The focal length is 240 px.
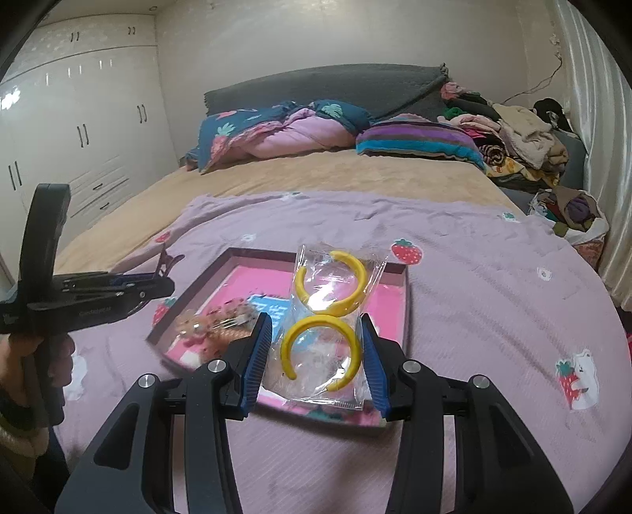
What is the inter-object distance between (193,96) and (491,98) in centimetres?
287.8

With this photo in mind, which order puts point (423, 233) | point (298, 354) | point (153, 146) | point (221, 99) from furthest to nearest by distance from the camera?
1. point (153, 146)
2. point (221, 99)
3. point (423, 233)
4. point (298, 354)

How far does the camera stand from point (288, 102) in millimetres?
1246

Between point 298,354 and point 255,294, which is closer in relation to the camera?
point 298,354

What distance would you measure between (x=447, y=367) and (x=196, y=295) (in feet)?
1.18

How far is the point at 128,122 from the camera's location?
1.65 meters

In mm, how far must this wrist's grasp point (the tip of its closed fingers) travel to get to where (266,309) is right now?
214

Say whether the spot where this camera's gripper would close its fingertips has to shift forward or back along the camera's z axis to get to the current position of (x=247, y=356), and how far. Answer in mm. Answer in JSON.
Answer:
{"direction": "back", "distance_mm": 48}

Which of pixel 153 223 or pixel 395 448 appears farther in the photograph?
pixel 153 223

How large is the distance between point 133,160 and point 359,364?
2798mm

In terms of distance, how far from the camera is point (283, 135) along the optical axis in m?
1.15

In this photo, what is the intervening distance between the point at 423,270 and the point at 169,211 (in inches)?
33.73

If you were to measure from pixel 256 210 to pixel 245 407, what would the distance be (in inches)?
22.67

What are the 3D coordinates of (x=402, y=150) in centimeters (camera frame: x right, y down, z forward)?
(39.9, -49.6, 96.3)

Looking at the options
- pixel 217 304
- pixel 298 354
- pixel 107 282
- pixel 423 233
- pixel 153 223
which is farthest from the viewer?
pixel 153 223

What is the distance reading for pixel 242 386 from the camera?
0.224 feet

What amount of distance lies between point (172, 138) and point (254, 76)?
130.6 cm

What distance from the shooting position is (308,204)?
58.9 cm

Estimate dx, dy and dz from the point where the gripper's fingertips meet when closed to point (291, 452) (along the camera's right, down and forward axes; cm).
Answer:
(-2.2, 14.2, 4.3)

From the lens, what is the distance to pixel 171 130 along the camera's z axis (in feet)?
7.36

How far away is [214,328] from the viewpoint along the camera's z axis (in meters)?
0.27

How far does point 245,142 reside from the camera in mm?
1141

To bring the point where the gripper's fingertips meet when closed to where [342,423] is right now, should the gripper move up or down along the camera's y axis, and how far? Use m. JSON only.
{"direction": "down", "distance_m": 0.098}

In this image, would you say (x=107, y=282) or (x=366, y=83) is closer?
(x=107, y=282)

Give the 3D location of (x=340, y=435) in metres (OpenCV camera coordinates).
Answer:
(0.025, 0.164, 0.182)

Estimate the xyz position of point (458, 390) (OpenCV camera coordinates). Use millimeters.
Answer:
(50, 45, 63)

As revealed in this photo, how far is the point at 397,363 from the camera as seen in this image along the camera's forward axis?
7.7 cm
